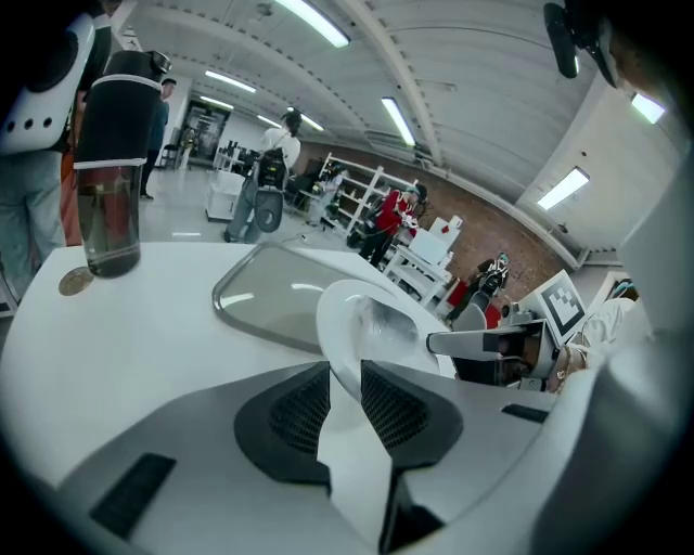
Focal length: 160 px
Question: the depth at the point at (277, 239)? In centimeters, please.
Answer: About 232.3 cm.

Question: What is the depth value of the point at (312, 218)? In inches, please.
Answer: The camera is 149.0 in from the point at (312, 218).

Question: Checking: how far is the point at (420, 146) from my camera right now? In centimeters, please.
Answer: The point at (420, 146) sits about 287.8 cm away.

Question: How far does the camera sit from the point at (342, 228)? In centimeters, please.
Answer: Looks like 423.1 cm.

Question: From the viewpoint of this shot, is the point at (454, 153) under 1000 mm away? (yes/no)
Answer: No

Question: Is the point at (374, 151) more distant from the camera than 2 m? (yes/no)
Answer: Yes

